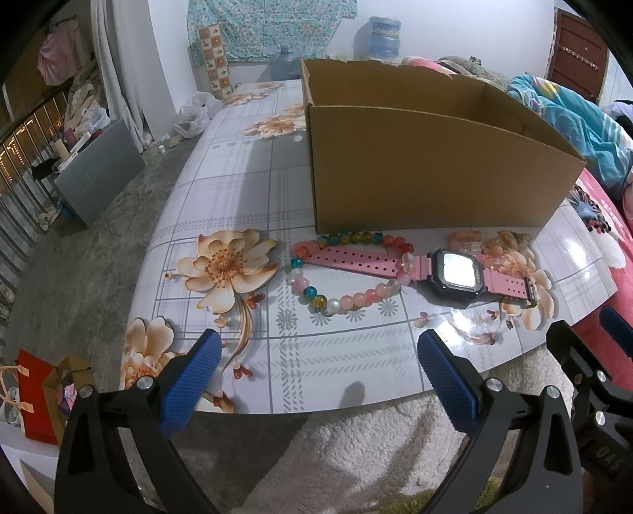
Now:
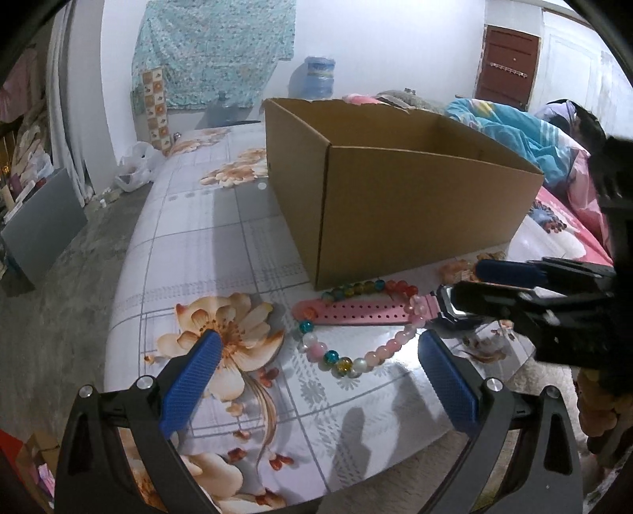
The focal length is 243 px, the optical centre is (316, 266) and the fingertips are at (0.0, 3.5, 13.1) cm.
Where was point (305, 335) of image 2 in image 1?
[293, 269]
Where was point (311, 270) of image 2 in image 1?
[314, 215]
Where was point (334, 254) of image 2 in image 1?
[331, 203]
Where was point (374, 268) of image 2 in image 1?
[376, 221]
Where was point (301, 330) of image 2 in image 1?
[291, 265]
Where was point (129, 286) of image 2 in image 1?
[166, 219]
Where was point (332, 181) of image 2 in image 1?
[315, 134]
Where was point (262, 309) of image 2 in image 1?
[267, 244]
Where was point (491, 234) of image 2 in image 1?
[519, 212]
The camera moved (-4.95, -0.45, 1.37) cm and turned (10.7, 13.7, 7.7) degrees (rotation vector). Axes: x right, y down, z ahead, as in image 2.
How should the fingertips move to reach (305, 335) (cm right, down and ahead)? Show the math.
Same point in image 1: (293, 269)
Lens distortion: small
With the camera's turn undone = (293, 269) rotated by (-10.7, -13.7, -7.7) degrees = (235, 324)
Shift in x = 235 − 305 = -70 px
Pixels from centre = 235 − 316 = -81 px
Depth = (focal length × move right − pixels from centre × move ahead) ÷ shift = (243 × (-4.95) − (-81) × 1.37) ÷ (-70) = (-1202.85 − (-110.97)) ÷ (-70) = -1091.88 ÷ (-70) = 15.6 cm
Right of the camera = (x − centre x) × depth ÷ focal length = (305 − 316) × 15.6 ÷ 243 = -0.7 cm
Down from the camera = (y − centre y) × depth ÷ focal length = (335 − 266) × 15.6 ÷ 243 = 4.4 cm
From the fingertips = (right, down, depth) − fingertips = (-0.7, 4.4, 15.6) − (0.0, 3.5, 13.1) = (-0.7, 0.9, 2.5) cm
Between the fingers? no
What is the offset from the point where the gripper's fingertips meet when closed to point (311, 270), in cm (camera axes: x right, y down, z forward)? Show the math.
Same point in image 1: (314, 215)
Lens distortion: small
With the camera's turn undone = (314, 215) rotated by (-10.7, -13.7, -7.7) degrees = (251, 265)
Shift in x = 251 − 311 = -60 px
Pixels from centre = 251 − 316 = -65 px
Depth = (focal length × move right − pixels from centre × move ahead) ÷ shift = (243 × (-4.95) − (-65) × 1.37) ÷ (-60) = (-1202.85 − (-89.05)) ÷ (-60) = -1113.8 ÷ (-60) = 18.6 cm
Right of the camera = (x − centre x) × depth ÷ focal length = (311 − 316) × 18.6 ÷ 243 = -0.4 cm
Down from the camera = (y − centre y) × depth ÷ focal length = (270 − 266) × 18.6 ÷ 243 = 0.3 cm
From the fingertips = (right, down, depth) − fingertips = (-0.4, 0.3, 18.6) − (0.0, 3.5, 13.1) = (-0.4, -3.2, 5.5) cm
Between the fingers? no
